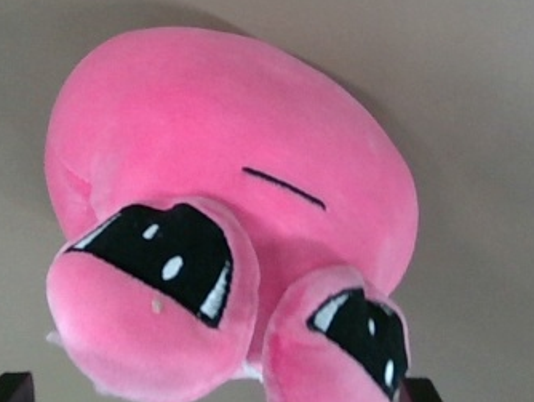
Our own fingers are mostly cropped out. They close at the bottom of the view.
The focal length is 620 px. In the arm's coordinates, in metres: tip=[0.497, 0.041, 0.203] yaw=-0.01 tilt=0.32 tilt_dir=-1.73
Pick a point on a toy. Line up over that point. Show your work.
Toy: pixel (229, 242)
Where the gripper would land: (226, 369)
Gap right in the image: about -0.001 m
Gap up in the image: about 0.023 m
Image right, in the arm's axes = (cos(yaw), sin(yaw)) = (cos(-0.01), sin(-0.01)) = (1.000, -0.010)
Image up, in the arm's axes = (-sin(yaw), cos(yaw)) = (0.010, 1.000)
Move = gap right * image right + gap up * image up = -0.001 * (1.000, -0.010) + 0.023 * (0.010, 1.000) = (-0.001, 0.023) m
Target = tip + move = (0.497, 0.041) + (-0.001, 0.023) = (0.496, 0.064) m
Distance to move = sqrt((-0.001)^2 + 0.023^2) = 0.023 m
Lined up to begin with (within 0.02 m)? 0.023 >= 0.02, so no
